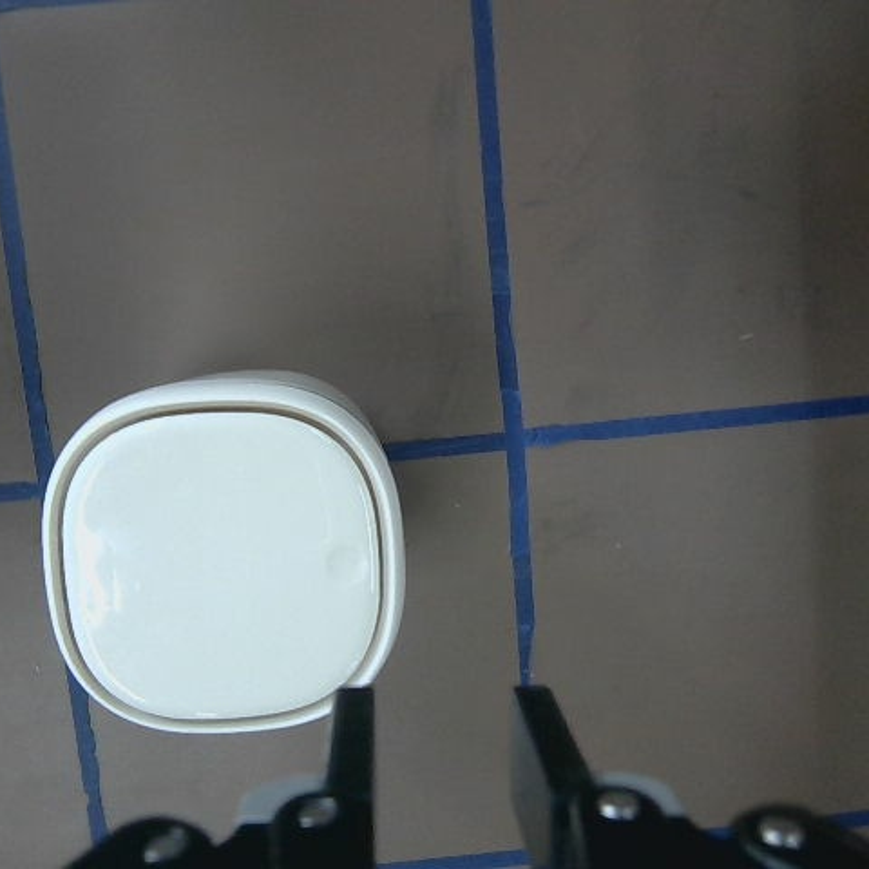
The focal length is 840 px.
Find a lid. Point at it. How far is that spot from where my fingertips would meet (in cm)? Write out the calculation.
Where the fingertips would meet: at (444, 743), depth ≈ 16.0 cm
Lid: at (221, 596), depth ≈ 30.6 cm
Forward = object depth - fingertip depth = 30.6 - 16.0 = 14.6 cm
Right of the fingertips ≈ -7.2 cm
Down from the fingertips ≈ 0.1 cm
Straight-line distance = √(forward² + right² + down²) = √(14.6² + (-7.2)² + 0.1²) = 16.3 cm
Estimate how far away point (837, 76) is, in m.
0.417
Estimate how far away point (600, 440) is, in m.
0.440
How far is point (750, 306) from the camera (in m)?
0.432
